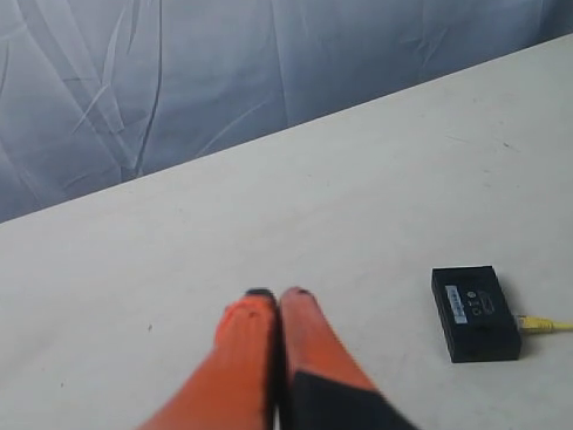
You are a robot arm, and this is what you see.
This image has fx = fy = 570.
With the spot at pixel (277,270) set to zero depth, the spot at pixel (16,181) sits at 21 cm.
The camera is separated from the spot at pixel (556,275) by 55 cm.
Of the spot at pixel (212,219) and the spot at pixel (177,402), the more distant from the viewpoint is the spot at pixel (212,219).
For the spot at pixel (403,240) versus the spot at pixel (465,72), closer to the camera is the spot at pixel (403,240).
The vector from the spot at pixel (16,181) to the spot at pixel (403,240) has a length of 54 cm.
